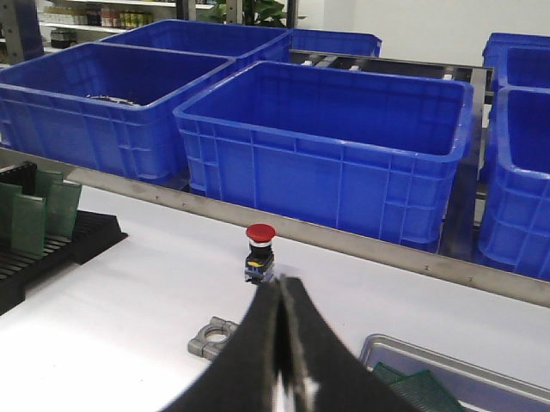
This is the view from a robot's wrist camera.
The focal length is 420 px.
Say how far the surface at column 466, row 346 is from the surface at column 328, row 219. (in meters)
0.248
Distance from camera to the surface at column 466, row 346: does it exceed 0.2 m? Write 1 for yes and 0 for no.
1
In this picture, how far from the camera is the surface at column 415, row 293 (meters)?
0.561
